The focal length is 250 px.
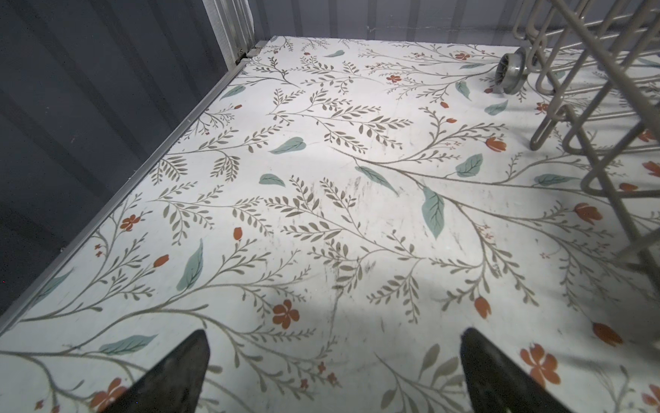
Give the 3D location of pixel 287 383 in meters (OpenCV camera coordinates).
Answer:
(-0.020, 0.080, 0.125)

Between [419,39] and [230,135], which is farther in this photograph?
[419,39]

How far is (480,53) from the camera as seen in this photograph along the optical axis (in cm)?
29.1

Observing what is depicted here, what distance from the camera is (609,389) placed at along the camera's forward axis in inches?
4.44

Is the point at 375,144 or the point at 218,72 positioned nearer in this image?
the point at 375,144

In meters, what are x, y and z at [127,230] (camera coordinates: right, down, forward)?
(-0.146, 0.016, 0.186)

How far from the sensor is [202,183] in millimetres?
207

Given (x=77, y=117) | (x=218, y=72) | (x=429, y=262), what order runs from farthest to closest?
1. (x=218, y=72)
2. (x=77, y=117)
3. (x=429, y=262)

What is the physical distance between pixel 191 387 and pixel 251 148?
0.583ft

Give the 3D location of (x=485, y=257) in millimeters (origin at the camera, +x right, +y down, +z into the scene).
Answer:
(94, 28, 152)

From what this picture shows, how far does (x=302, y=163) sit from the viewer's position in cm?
21.1

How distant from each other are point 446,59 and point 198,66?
0.333 m

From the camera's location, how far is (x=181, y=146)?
0.776 feet

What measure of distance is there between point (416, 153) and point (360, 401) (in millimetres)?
164

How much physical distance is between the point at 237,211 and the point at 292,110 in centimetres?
12.0

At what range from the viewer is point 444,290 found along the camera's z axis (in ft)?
0.470

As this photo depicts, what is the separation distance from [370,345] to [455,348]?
42mm

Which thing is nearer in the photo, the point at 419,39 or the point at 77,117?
the point at 77,117

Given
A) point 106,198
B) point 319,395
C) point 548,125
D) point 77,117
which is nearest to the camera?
point 319,395

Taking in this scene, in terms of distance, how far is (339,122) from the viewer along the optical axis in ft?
0.781

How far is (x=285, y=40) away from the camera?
35.3 cm

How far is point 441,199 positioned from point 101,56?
0.336 metres

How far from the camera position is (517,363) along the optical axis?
12.1cm
